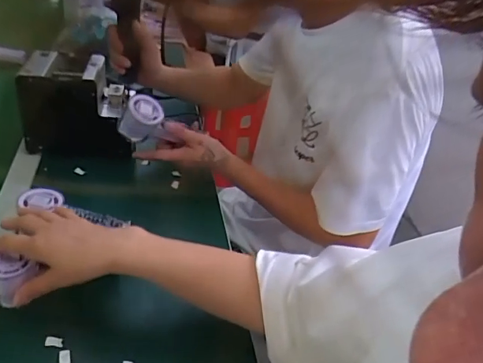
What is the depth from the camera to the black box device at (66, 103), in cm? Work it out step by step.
Edge pixels: (19, 109), (119, 109)
Real size across the view ≈ 18.7 cm
Apparent size = 119 - 19 = 100 px
Focal length ≈ 450 px
Depth = focal length * real size / apparent size = 450 * 18.7 / 100 = 84.2 cm
